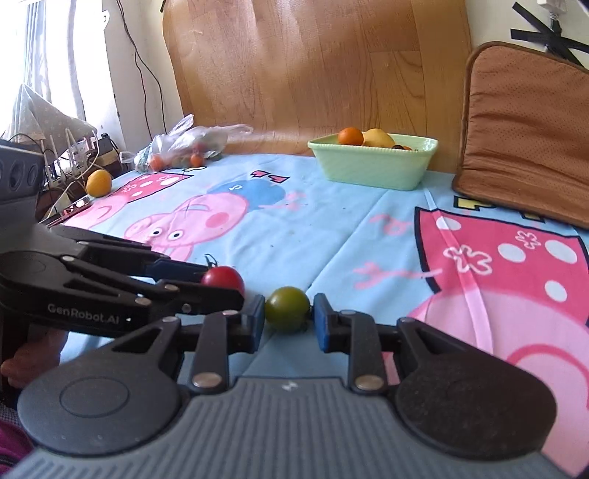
The distance from the camera to the green basket at (375, 166) is 0.312 m.
The green tomato at (287, 308) appears at a camera distance of 0.137 m.
Of the two, the spot at (296, 365) and the spot at (444, 139), the one nearest the camera is the spot at (296, 365).
Measured from the camera, the closer of the spot at (60, 292) and the spot at (263, 214) is the spot at (60, 292).
From the spot at (263, 214) to the green tomato at (287, 308) it is 0.172 m.
